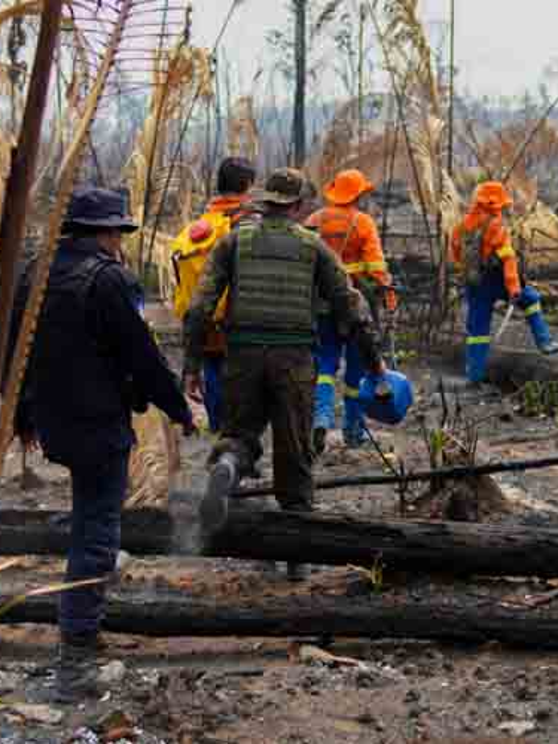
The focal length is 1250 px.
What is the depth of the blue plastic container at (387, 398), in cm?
569.1
